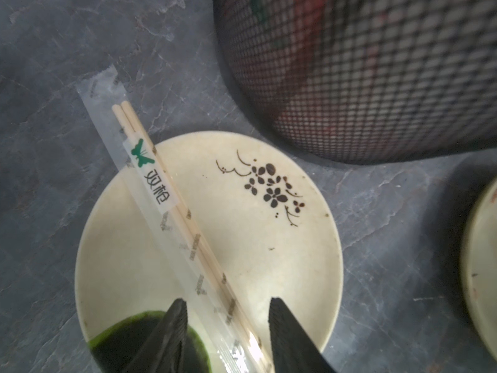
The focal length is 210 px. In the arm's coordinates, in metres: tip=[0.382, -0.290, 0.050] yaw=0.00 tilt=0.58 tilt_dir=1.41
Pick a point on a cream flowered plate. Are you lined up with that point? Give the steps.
Cream flowered plate: pixel (253, 245)
Spot straight below the gripper: (223, 290)
Gap right in the image ≈ 0.021 m
Gap up in the image ≈ 0.020 m
Image right, in the arm's axes = (cos(yaw), sin(yaw)) = (cos(0.00), sin(0.00)) = (1.000, 0.000)
Image up, in the arm's axes = (-sin(yaw), cos(yaw)) = (0.000, 1.000)
Move = gap right × image right + gap up × image up = 0.021 × (1.000, 0.000) + 0.020 × (0.000, 1.000) = (0.021, 0.020) m
Target = tip + move = (0.382, -0.290) + (0.021, 0.020) = (0.403, -0.270) m
Length of the move = √(0.021² + 0.020²) = 0.029 m
Lined up (within 0.02 m)? 0.029 ≥ 0.02, so no
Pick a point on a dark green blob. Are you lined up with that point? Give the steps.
Dark green blob: pixel (125, 335)
Spot straight below the gripper: (223, 290)
Gap right in the image ≈ -0.054 m
Gap up in the image ≈ -0.024 m
Image right, in the arm's axes = (cos(yaw), sin(yaw)) = (cos(0.00), sin(0.00)) = (1.000, 0.000)
Image up, in the arm's axes = (-sin(yaw), cos(yaw)) = (0.000, 1.000)
Move = gap right × image right + gap up × image up = -0.054 × (1.000, 0.000) + (-0.024) × (0.000, 1.000) = (-0.054, -0.024) m
Target = tip + move = (0.382, -0.290) + (-0.054, -0.024) = (0.328, -0.314) m
Length of the move = √((-0.054)² + (-0.024)²) = 0.059 m
Lined up (within 0.02 m)? 0.059 ≥ 0.02, so no
